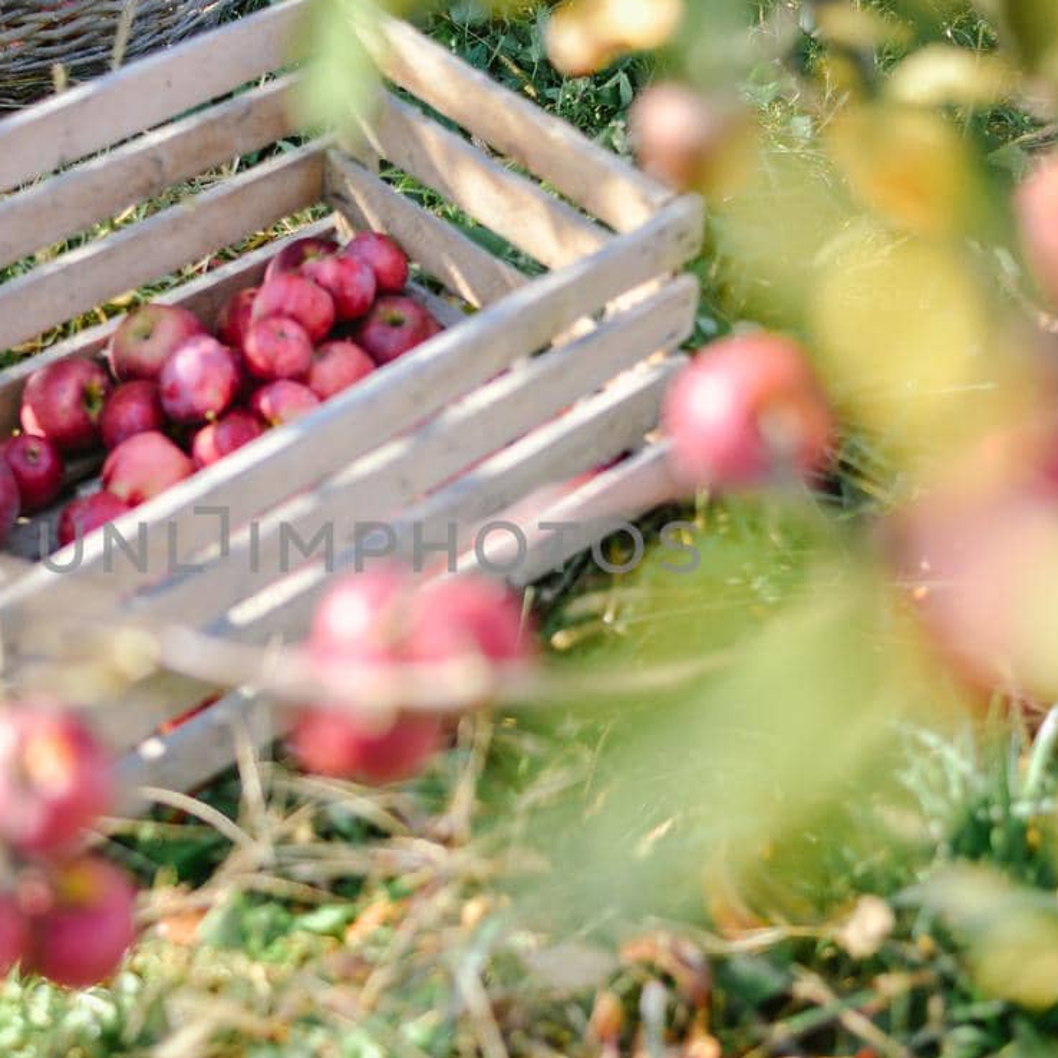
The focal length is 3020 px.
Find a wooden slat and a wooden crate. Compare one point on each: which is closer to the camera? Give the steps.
Wooden slat: at (379, 408), depth ≈ 192.6 cm
Wooden crate: at (55, 263), depth ≈ 220.5 cm
Depths: 192.6 < 220.5
Answer: wooden slat
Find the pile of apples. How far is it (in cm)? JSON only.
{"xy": [184, 391], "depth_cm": 215.9}
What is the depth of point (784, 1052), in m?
1.857
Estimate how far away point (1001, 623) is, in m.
1.085
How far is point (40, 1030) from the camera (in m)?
1.885
